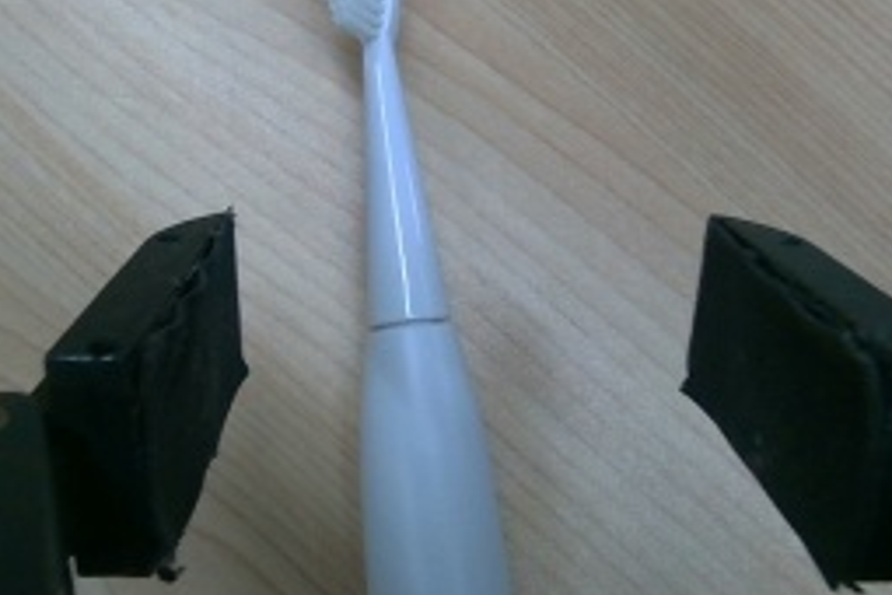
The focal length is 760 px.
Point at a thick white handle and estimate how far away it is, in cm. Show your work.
Location: (435, 547)
Endpoints: (366, 484), (492, 477)
Span in pixels = sqrt((492 - 366)**2 + (484 - 477)**2) = 126 px
True span ~ 2.2 cm
Distance from the camera = focal length * true span / span in pixels = 760 * 2.2 / 126 = 13.3 cm
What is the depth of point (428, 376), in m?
0.136
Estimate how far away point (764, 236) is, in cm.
9.1
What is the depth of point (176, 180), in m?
0.158
